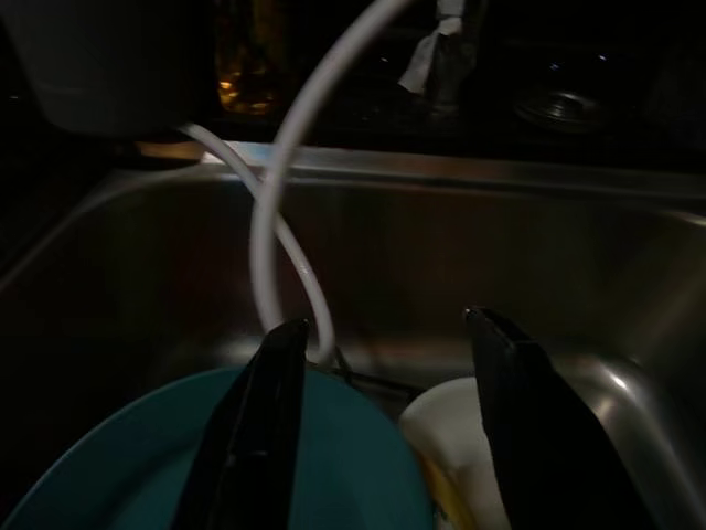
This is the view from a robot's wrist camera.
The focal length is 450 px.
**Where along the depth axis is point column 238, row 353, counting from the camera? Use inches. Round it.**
16 in

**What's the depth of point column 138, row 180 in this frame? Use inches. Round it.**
13 in

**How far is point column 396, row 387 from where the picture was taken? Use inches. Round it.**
17 in

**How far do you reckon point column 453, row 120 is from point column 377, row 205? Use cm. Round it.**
9 cm

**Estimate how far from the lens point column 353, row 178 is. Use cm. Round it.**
33 cm

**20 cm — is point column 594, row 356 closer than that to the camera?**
No

